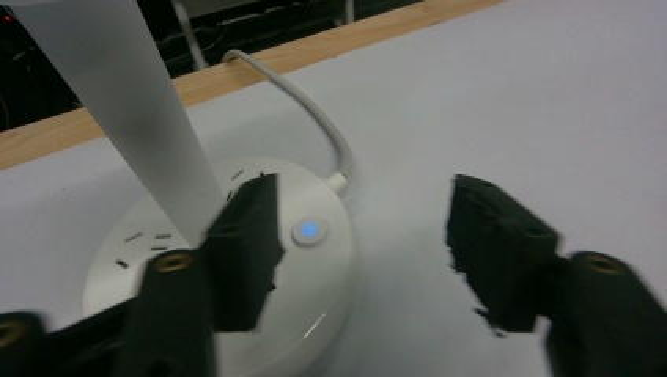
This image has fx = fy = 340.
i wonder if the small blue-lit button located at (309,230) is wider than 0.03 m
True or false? False
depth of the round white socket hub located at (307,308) Estimated at 0.128 m.
